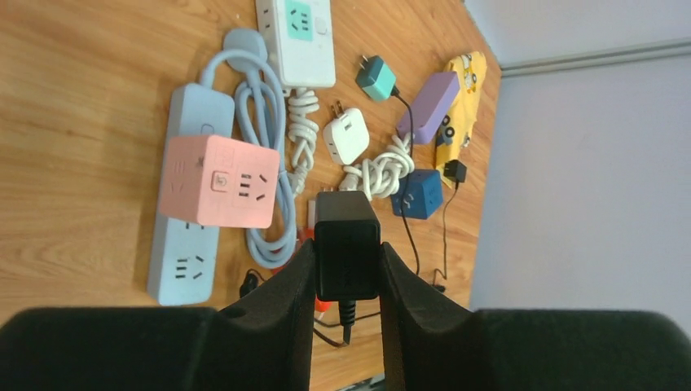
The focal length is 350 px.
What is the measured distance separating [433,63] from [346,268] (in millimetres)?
582

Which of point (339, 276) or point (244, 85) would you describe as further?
point (244, 85)

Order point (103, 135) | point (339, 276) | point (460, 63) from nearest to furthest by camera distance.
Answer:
point (339, 276) → point (103, 135) → point (460, 63)

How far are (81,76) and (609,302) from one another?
951mm

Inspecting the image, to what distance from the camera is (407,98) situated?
1.857 feet

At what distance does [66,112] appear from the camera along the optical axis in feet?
0.76

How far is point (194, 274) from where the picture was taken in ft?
0.92

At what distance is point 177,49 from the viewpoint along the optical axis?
0.28m

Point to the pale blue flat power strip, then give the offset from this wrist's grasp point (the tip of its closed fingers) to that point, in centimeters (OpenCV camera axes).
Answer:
(186, 261), offset (-12.9, 3.0, 12.6)

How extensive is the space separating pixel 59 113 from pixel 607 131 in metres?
0.98

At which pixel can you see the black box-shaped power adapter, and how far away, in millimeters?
(346, 244), 131 millimeters

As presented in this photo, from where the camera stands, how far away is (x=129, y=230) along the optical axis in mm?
266

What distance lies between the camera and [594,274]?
2.536 ft

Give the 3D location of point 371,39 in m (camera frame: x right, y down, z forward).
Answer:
(0.027, -0.219, 0.481)

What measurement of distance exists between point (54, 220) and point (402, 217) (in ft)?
1.48

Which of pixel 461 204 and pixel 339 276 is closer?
pixel 339 276

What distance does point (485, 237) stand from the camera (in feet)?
3.05

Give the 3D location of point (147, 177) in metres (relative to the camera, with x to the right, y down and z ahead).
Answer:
(-0.160, -0.017, 0.273)

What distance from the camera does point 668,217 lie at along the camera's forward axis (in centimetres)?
71.7
